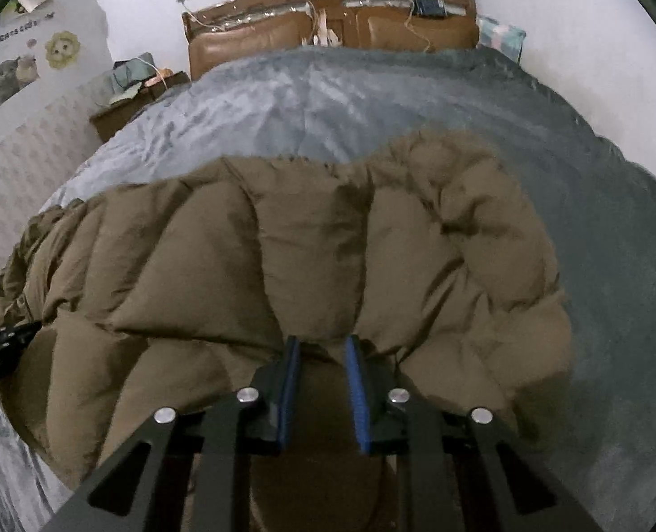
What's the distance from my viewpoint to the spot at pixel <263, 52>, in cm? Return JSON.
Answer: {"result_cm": 110.0}
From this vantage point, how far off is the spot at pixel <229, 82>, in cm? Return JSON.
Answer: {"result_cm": 91.0}
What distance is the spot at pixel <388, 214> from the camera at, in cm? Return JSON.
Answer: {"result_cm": 16.3}
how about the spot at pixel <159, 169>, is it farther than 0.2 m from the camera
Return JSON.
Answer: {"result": true}
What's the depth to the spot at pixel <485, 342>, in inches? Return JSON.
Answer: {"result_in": 4.7}
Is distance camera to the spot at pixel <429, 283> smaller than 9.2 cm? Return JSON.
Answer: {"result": false}
